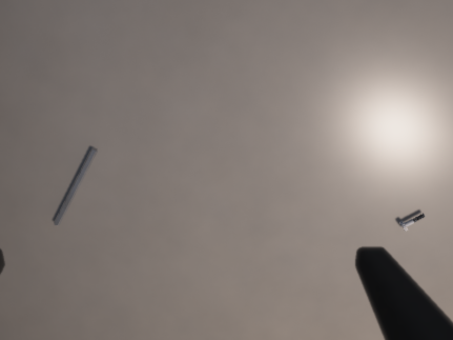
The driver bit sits twelve inches from the gripper's fingertips.
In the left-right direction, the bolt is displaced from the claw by seven inches to the right.
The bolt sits fifteen inches from the camera.
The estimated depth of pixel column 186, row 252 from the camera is sixteen inches.
